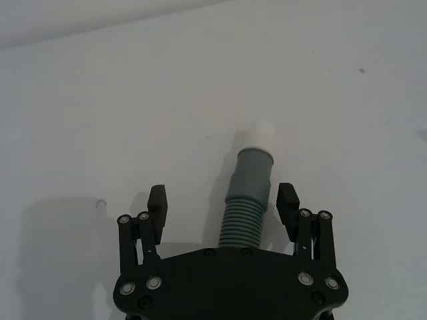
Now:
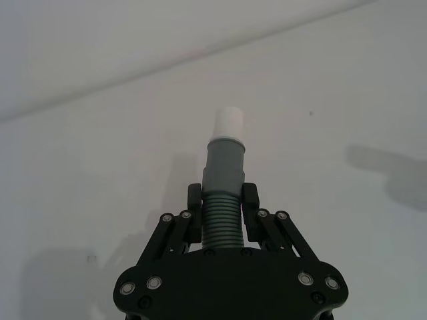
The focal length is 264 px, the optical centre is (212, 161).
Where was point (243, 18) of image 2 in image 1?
out of view
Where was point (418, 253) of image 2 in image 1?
out of view
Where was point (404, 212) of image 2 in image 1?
out of view
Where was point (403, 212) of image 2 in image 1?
out of view
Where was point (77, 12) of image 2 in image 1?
out of view
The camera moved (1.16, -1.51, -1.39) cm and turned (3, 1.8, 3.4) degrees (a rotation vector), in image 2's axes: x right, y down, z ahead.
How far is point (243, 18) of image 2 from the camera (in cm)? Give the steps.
In image 1: out of view, so can't triangulate
Depth ≈ 35.4 cm
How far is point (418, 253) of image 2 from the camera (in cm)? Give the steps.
In image 1: out of view, so can't triangulate
Depth ≈ 20.2 cm
